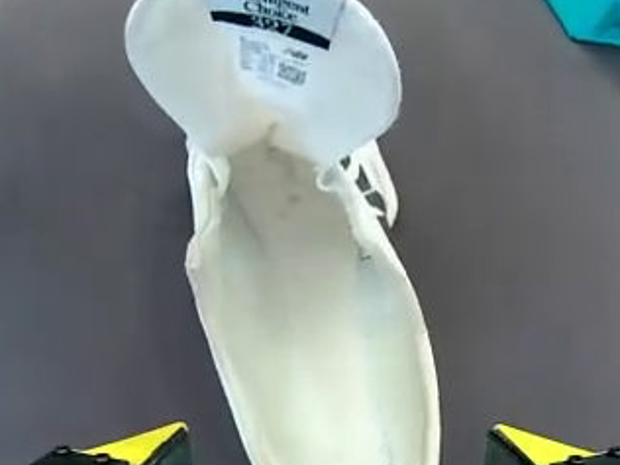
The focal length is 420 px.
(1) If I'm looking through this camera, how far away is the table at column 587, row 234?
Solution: 0.24 metres
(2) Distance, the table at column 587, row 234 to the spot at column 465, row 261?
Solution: 0.10 metres
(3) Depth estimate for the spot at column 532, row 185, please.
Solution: 0.25 metres
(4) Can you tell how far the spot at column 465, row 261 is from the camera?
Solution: 0.24 metres
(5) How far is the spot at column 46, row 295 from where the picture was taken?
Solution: 0.25 metres
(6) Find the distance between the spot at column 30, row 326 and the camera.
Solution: 0.24 metres
